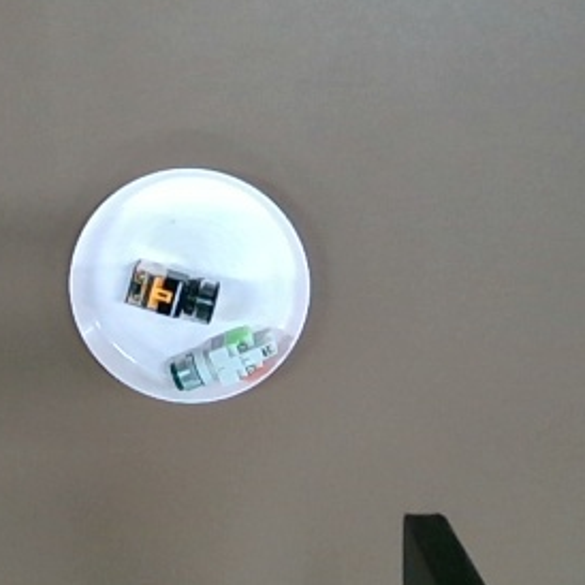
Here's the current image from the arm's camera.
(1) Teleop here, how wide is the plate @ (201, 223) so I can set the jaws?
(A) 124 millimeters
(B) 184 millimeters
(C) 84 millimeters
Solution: (B)
